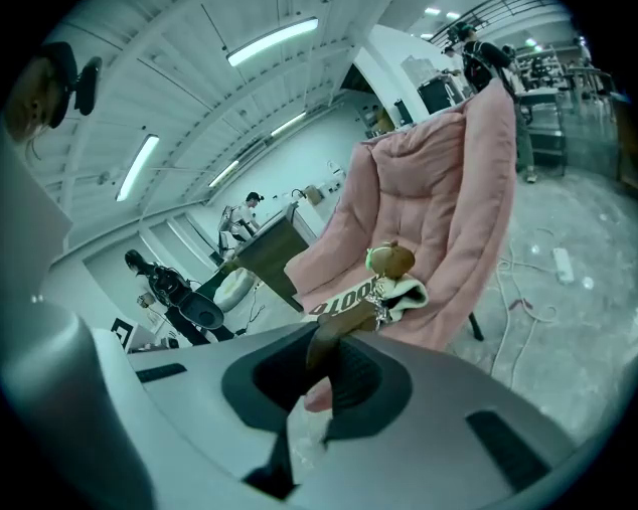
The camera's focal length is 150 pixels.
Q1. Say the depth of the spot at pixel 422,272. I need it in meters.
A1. That's 0.383 m.

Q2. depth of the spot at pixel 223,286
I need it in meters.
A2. The spot at pixel 223,286 sits about 2.834 m away.

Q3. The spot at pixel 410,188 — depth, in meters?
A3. Depth: 0.421 m.

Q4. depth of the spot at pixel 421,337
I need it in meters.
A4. Looks like 0.187 m.

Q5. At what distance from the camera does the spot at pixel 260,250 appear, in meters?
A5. 1.032 m from the camera.

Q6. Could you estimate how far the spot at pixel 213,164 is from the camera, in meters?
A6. Close to 3.392 m.

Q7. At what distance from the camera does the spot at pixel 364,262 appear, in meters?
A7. I'd say 0.641 m.

